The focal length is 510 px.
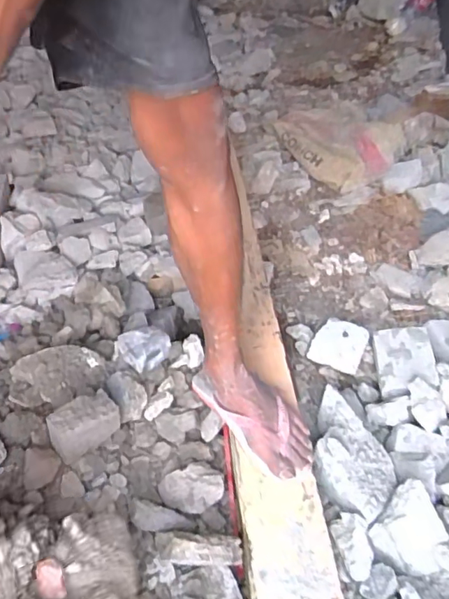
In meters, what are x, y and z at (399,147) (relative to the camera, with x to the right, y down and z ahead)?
(0.490, -0.428, 1.505)

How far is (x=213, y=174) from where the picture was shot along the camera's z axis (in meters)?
0.542

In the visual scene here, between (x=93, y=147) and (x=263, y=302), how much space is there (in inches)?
29.72

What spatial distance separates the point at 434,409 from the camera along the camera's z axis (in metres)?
0.880

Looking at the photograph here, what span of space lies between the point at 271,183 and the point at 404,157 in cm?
41.5

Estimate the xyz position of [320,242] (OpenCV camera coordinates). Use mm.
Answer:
(236, -141, 1299)

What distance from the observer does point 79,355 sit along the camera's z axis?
863 mm

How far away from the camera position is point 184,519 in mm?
722

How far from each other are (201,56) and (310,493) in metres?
0.597

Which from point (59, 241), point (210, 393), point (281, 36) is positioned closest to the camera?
point (210, 393)

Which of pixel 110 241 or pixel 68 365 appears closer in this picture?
pixel 68 365

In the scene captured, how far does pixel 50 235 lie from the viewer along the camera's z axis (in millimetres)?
1151

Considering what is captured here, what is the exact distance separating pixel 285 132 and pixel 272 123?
11.5 centimetres

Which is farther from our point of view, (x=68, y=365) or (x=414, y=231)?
(x=414, y=231)

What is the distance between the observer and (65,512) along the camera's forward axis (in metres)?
0.702

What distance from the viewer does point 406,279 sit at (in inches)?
48.59

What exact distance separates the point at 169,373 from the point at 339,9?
2029mm

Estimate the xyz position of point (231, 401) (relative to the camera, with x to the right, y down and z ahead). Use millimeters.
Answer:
(10, 158, 786)

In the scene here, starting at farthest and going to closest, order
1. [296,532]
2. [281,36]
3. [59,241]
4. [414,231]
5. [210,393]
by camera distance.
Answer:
[281,36]
[414,231]
[59,241]
[210,393]
[296,532]

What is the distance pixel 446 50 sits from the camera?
6.336 feet

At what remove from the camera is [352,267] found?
125.0cm

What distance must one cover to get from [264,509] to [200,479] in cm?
10.2

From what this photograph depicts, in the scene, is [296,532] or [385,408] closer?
[296,532]
